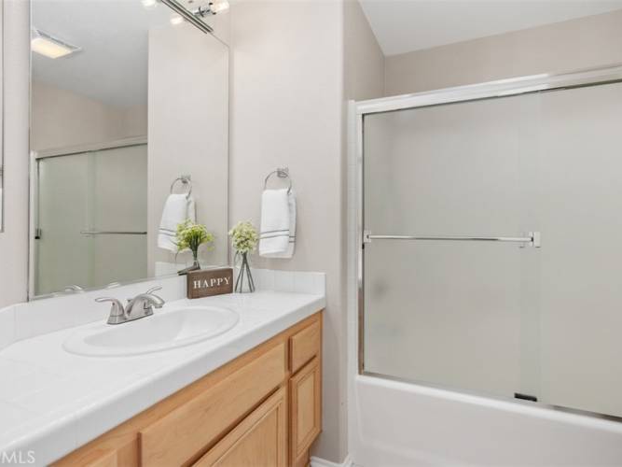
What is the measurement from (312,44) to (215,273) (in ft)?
3.92

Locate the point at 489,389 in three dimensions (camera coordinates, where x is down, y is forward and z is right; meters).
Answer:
(0.72, 1.57, 0.83)

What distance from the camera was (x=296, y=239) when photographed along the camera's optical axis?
173 cm

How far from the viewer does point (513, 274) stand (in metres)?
1.60

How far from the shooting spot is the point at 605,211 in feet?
5.18

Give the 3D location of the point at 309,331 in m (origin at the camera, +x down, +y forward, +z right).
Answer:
(0.42, 1.51, -0.01)

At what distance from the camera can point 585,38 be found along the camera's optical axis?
200cm

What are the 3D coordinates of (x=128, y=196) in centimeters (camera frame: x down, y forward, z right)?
(-15, 140, -72)

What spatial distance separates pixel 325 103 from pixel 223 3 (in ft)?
2.13

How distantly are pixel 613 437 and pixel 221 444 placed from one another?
150cm

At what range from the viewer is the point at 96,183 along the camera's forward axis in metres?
1.27

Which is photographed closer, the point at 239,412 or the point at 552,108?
the point at 239,412

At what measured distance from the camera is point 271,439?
3.99 ft

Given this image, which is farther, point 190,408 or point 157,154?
point 157,154

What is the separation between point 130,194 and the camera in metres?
1.41

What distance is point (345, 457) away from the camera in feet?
5.55

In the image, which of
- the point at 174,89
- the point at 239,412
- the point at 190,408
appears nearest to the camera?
the point at 190,408

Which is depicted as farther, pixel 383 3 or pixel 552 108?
pixel 383 3

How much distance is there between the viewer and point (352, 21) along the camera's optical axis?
178 cm

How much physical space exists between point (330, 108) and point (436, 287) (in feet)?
3.41

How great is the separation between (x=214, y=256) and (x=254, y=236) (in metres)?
0.27

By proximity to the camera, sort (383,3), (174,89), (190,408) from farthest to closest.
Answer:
1. (383,3)
2. (174,89)
3. (190,408)

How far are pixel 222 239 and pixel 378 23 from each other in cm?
161
